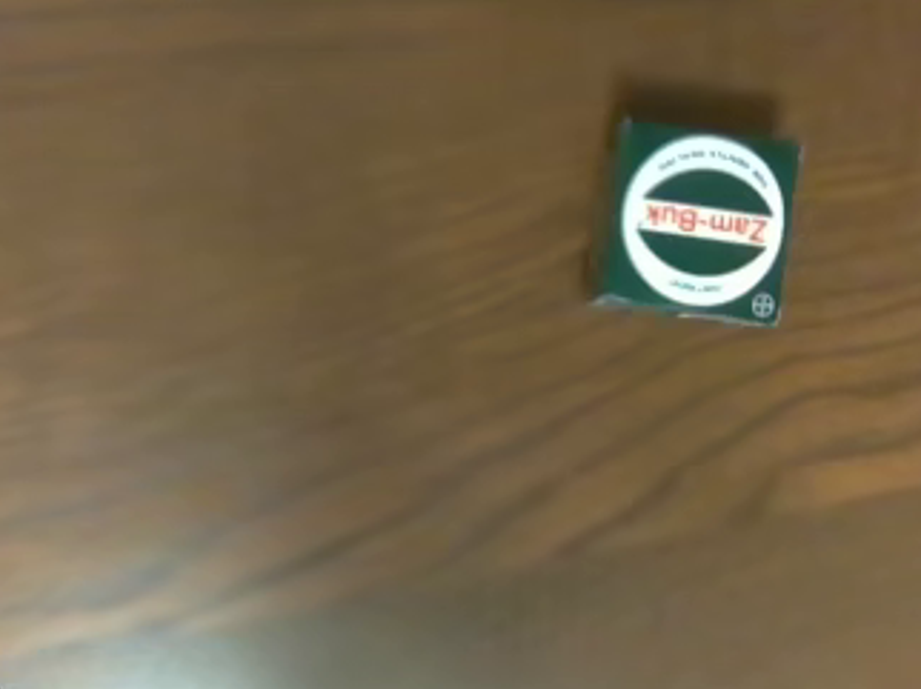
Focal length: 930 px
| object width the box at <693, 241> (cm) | 6.3 |
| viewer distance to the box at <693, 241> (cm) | 30.8 |
